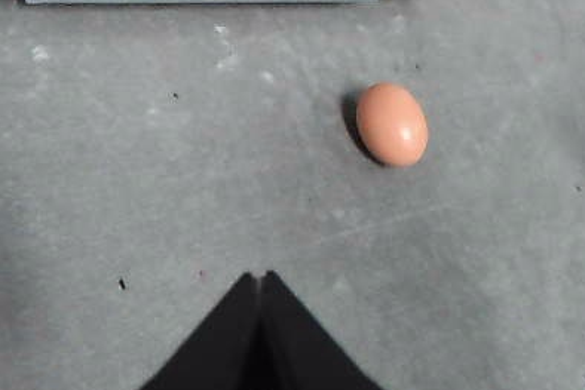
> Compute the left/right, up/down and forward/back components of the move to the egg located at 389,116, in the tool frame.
8.4 cm right, 7.8 cm down, 31.6 cm forward
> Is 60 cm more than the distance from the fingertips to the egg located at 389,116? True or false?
true
